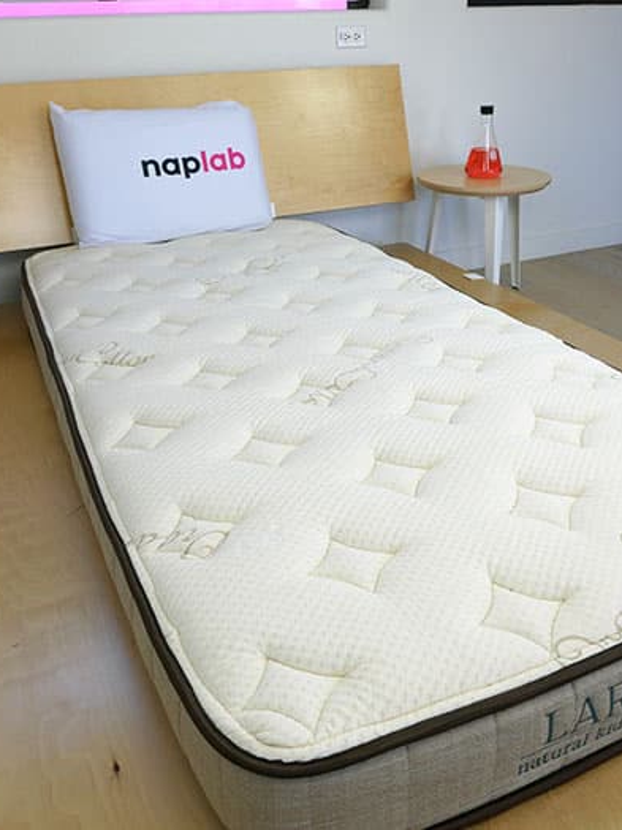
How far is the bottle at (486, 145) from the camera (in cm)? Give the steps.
Edge pixels: (483, 104), (483, 180)
Real size ~ 28.0 cm
Size in pixels = 180 - 104 = 76 px
Focal length ~ 770 px
Distance = focal length * real size / size in pixels = 770 * 28.0 / 76 = 283.7 cm
